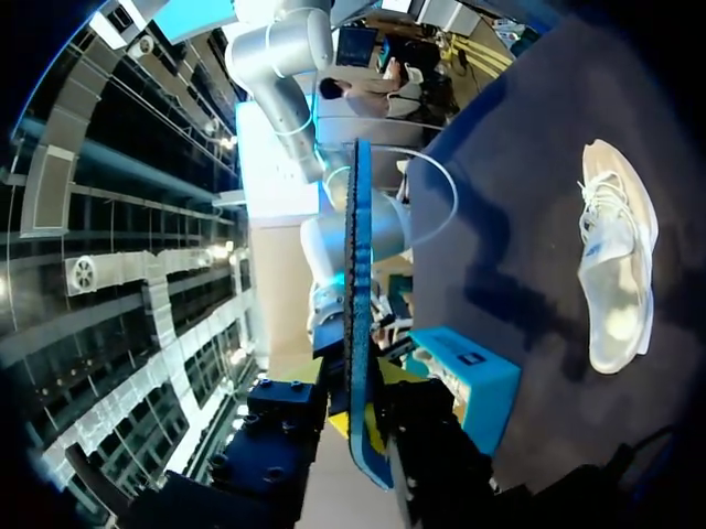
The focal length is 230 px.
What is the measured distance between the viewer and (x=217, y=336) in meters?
5.54

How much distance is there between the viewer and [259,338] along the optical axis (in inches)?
261.24

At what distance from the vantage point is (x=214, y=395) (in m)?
4.77

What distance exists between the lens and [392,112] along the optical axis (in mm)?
1663

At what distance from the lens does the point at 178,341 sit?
3.73 meters

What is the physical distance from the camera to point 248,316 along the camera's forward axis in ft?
21.19

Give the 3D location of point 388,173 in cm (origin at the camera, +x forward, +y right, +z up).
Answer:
(207.9, 36.6, 92.5)

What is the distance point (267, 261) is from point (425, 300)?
73.35 inches

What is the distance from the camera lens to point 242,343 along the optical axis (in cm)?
652.5

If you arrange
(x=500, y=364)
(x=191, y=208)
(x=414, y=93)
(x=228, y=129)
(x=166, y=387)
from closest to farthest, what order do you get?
(x=500, y=364)
(x=414, y=93)
(x=166, y=387)
(x=191, y=208)
(x=228, y=129)

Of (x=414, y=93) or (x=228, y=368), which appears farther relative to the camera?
(x=228, y=368)

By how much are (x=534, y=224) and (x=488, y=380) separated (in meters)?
0.31

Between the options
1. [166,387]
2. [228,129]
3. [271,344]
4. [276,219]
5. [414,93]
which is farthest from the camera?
[228,129]

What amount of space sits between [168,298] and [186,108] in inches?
179.43

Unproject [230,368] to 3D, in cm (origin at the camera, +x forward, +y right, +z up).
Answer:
(576.5, -353.4, -288.8)

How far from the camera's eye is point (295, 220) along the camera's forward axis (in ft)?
7.37

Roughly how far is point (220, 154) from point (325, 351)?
24.043 feet

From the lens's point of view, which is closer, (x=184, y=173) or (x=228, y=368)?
(x=184, y=173)

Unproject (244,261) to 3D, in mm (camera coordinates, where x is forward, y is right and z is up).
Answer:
(6486, -3174, 256)

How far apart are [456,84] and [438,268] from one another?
186.9cm

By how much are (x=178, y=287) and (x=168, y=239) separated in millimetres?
1094

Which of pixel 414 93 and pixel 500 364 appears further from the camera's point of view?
pixel 414 93

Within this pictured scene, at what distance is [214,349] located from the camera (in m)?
5.23
